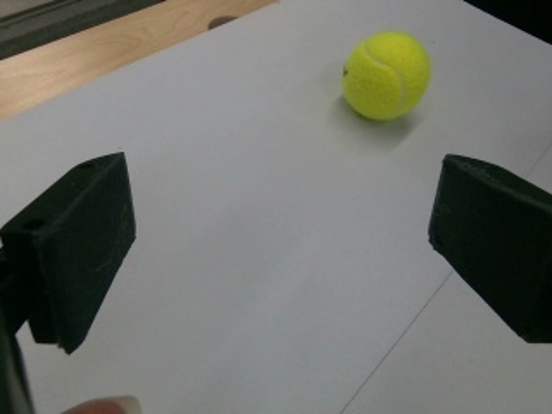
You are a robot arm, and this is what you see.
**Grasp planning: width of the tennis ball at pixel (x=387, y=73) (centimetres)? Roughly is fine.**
Approximately 6 cm.

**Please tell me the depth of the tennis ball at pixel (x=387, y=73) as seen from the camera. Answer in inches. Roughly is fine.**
Approximately 11 in.

